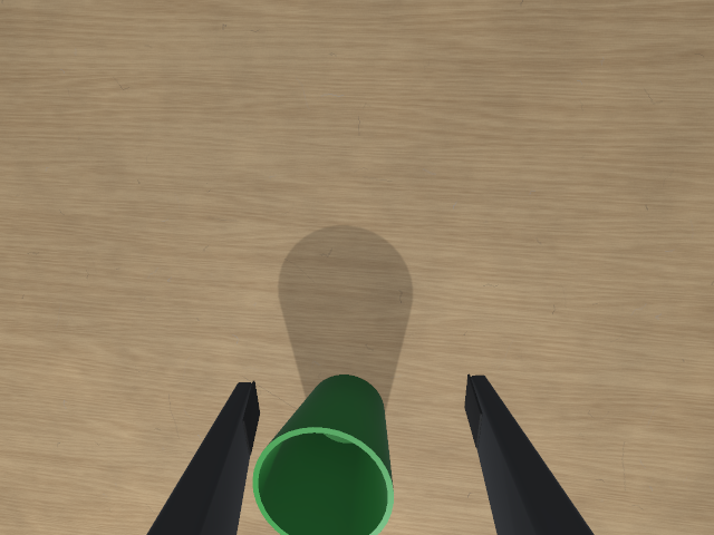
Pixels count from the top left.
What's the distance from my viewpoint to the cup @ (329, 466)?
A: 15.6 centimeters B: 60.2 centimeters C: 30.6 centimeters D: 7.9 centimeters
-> C
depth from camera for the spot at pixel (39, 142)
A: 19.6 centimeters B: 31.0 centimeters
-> B
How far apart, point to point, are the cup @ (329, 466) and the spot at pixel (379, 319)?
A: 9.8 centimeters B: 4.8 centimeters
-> A
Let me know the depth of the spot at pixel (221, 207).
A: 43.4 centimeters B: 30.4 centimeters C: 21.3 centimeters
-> B
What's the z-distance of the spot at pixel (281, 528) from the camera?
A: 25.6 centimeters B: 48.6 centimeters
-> A
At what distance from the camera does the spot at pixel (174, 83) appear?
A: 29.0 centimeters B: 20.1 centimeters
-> A
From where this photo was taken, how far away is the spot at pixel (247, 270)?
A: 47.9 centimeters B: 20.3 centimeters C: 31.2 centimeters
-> C
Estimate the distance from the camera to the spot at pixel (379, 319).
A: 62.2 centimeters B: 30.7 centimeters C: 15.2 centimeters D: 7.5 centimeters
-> B
